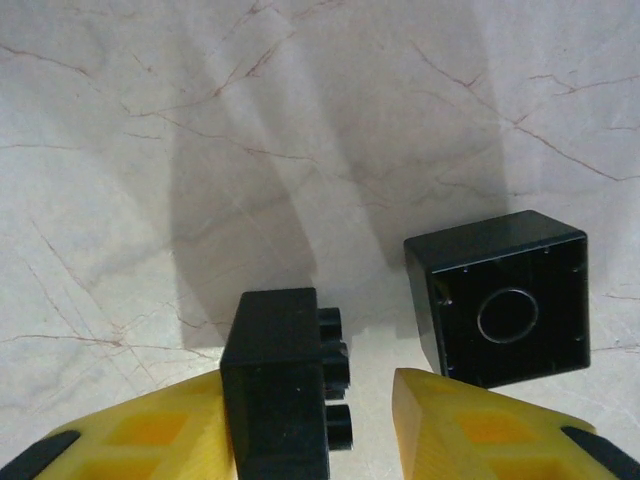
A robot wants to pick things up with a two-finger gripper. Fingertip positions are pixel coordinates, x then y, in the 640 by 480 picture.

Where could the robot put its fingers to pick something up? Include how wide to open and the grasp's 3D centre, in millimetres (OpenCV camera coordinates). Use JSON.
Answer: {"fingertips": [[455, 387], [534, 141]], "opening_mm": 65, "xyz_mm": [43, 9, 95]}

